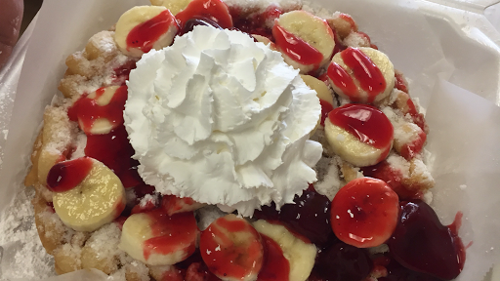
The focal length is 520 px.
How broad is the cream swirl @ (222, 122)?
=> 8.3 centimetres.
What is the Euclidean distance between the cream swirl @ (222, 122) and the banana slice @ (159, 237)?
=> 5.7 centimetres.
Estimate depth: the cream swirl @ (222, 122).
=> 20.1 centimetres.
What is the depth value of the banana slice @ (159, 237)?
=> 21.6 centimetres.
